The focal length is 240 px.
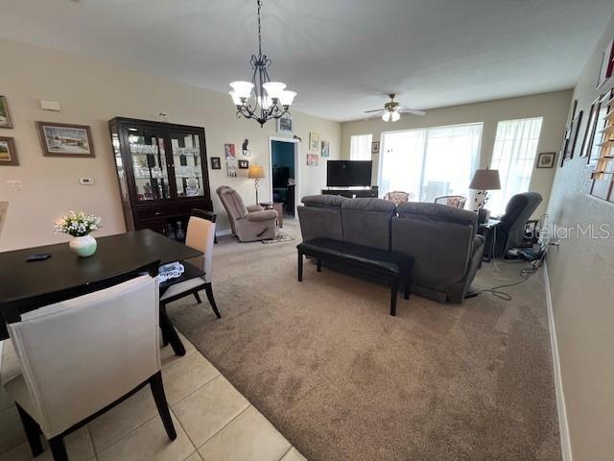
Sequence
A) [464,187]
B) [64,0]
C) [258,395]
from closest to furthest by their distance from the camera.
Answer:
[258,395], [64,0], [464,187]

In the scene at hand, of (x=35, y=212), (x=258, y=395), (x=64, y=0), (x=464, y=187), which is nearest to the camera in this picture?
(x=258, y=395)

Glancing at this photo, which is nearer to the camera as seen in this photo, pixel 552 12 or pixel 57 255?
pixel 57 255

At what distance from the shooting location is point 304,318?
2.20 meters

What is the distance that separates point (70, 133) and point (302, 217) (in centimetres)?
315

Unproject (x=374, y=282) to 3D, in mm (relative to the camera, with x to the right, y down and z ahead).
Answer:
(790, 611, 2859)

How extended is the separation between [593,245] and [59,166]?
16.8 feet

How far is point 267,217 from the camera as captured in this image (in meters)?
4.48

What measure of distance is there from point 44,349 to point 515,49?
4594 millimetres

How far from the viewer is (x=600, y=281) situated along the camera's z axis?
1.16 m

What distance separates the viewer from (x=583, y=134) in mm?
2438

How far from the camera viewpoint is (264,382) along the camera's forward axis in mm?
1541

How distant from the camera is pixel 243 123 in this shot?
4.90m

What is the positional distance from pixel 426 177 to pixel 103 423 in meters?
6.57

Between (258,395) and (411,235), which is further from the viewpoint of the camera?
(411,235)

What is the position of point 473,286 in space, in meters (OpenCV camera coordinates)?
(1.91, 0.64, 2.81)

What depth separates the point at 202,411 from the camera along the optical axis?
1.36 metres

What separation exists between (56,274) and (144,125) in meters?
2.87

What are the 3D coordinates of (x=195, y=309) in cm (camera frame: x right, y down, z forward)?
(-107, 76, 234)

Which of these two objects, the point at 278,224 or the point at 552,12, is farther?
the point at 278,224

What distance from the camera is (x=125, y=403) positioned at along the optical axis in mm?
1403

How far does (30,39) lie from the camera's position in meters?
2.69

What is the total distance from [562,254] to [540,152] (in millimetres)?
3507
